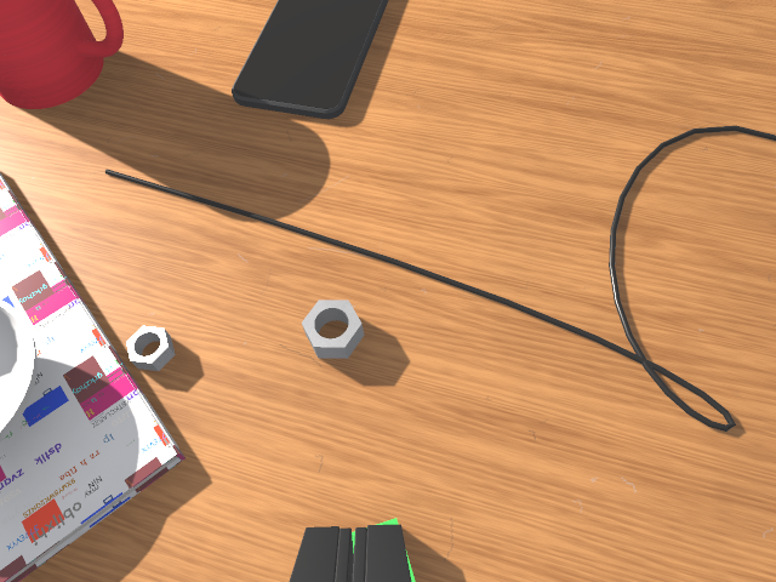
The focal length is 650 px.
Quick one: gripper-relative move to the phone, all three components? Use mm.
46 to the left, then 52 up, then 359 forward
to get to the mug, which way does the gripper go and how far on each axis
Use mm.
198 to the left, then 57 up, then 333 forward
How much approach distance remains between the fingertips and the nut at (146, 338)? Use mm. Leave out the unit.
202
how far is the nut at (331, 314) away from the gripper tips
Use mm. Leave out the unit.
216
